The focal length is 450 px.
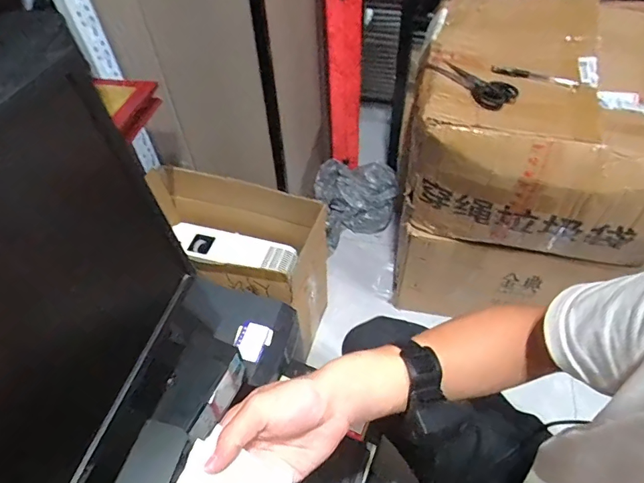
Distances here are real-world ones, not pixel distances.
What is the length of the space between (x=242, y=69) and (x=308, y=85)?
0.38 metres

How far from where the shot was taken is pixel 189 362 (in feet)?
1.97

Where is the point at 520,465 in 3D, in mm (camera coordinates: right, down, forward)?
(238, 270, 541)

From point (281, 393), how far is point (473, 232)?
0.64 m

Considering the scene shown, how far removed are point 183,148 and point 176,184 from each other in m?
0.09

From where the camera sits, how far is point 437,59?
88.3 cm

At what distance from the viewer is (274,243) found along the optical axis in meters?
1.04

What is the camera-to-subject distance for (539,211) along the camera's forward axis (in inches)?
30.78

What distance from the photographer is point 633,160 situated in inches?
27.71

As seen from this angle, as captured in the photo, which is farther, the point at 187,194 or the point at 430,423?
the point at 187,194

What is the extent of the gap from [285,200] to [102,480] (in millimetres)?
577

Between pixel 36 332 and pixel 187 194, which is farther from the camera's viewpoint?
pixel 187 194

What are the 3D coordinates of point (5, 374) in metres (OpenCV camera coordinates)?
(-0.346, 0.146, 0.493)

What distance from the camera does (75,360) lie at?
1.725ft

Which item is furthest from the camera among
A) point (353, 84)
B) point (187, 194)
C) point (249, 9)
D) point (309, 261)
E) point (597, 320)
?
point (353, 84)

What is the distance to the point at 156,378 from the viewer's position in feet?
1.91

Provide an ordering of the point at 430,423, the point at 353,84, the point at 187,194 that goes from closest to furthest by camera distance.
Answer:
the point at 430,423, the point at 187,194, the point at 353,84

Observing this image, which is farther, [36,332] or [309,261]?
[309,261]

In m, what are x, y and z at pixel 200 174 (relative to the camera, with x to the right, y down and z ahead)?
(-0.262, -0.143, 0.969)

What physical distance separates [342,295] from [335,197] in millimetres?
286

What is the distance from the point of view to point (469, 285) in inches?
41.31

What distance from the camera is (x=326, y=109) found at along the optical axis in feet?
4.02

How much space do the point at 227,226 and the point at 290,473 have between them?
0.75m
